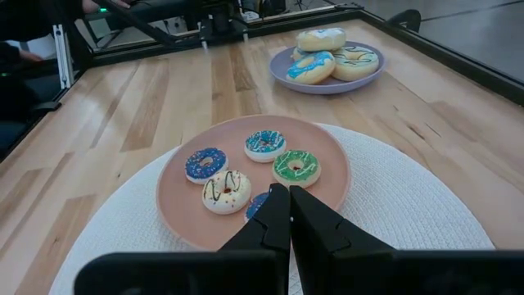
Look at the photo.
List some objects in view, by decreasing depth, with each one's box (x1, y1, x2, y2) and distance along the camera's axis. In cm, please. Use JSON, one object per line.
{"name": "purple plate", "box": [269, 41, 385, 94], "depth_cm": 49.1}
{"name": "cream donut", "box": [291, 47, 314, 61], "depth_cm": 46.1}
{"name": "cream donut", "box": [332, 46, 379, 81], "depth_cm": 42.2}
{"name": "light blue donut", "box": [287, 51, 333, 79], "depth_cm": 42.0}
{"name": "cream donut", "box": [296, 28, 346, 52], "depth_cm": 41.5}
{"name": "cream donut", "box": [286, 51, 335, 84], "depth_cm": 39.7}
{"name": "light blue donut", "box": [245, 130, 286, 153], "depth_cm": 31.1}
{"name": "white donut", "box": [244, 130, 287, 163], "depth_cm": 30.6}
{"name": "dark blue donut", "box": [185, 148, 227, 179], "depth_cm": 29.6}
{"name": "green donut", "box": [273, 150, 320, 182], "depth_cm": 27.9}
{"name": "white donut", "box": [202, 170, 251, 215], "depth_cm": 26.8}
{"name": "pink plate", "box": [156, 116, 350, 251], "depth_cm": 26.8}
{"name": "white round placemat", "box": [50, 125, 494, 295], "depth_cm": 25.4}

